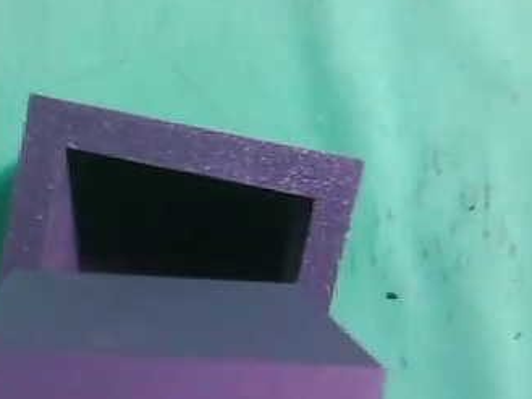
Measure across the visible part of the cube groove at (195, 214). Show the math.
Actual span ≈ 7.6 cm
Opposite edges: (16, 184), (345, 240)
Apparent span = √((345 - 16)² + (240 - 184)²) = 334 px
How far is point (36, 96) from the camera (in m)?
0.17
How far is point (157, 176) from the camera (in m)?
0.19
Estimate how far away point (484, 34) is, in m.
0.25
